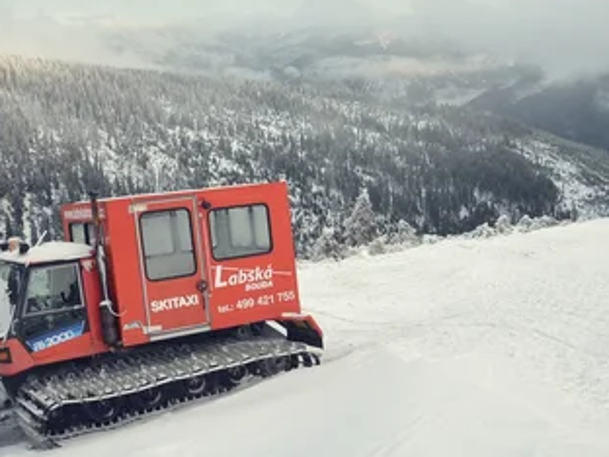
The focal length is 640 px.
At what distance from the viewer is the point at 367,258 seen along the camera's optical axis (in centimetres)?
2443

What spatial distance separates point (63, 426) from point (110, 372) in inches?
42.2

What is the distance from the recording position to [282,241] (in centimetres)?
1190

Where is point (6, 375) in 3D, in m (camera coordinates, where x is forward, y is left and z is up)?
(10.57, 4.67, -2.33)

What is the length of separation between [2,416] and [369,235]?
138 feet

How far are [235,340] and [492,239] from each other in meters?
17.4

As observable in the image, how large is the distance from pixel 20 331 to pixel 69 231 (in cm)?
241

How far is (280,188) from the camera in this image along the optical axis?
38.8 ft

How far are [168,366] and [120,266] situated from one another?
1.84 m

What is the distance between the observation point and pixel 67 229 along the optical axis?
1226cm

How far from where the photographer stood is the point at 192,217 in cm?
1101

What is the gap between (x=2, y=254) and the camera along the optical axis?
11.1m

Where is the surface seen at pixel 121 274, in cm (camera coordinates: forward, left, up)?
(1063, 292, -74)

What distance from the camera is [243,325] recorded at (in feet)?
39.9

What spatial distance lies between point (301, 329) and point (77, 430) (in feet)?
14.5

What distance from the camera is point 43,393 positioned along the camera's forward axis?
995cm

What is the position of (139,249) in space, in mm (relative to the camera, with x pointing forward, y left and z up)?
(10722, 2668, -335)

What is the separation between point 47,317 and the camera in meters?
10.6
